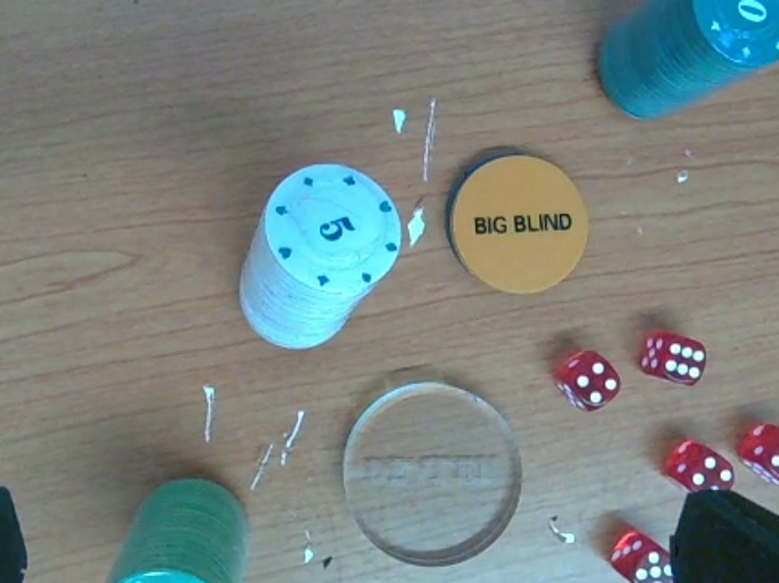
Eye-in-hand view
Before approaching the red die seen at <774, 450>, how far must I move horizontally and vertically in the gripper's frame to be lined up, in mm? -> It's 146 mm right and 84 mm down in the gripper's frame.
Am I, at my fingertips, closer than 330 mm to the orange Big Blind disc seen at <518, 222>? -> Yes
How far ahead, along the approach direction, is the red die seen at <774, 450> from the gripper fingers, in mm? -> Looks like 124 mm.
